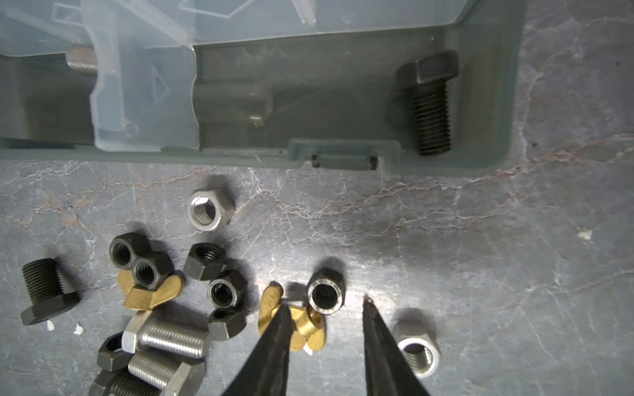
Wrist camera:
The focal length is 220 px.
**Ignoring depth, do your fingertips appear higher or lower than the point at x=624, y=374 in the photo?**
The fingertips are higher in the photo.

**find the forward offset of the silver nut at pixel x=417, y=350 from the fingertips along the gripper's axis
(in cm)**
Approx. 1.7 centimeters.

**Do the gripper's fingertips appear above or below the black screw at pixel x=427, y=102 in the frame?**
The gripper's fingertips appear below the black screw at pixel x=427, y=102 in the frame.

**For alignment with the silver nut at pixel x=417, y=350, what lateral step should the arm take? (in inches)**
My estimate is 2.0 inches right.

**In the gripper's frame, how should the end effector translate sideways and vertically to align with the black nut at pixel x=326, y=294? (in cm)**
Aligning the claw with the black nut at pixel x=326, y=294 in the gripper's frame takes 0.1 centimeters left and 2.7 centimeters down.

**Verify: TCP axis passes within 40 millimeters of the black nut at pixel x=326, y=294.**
Yep.

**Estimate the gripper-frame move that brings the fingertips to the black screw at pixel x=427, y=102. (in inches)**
Shift 1.7 inches right, 3.0 inches up and 1.8 inches forward.

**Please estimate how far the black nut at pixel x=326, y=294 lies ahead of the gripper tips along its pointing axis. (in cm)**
3.6 centimeters along the approach axis.

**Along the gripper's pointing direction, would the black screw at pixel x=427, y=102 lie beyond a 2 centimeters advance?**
Yep.

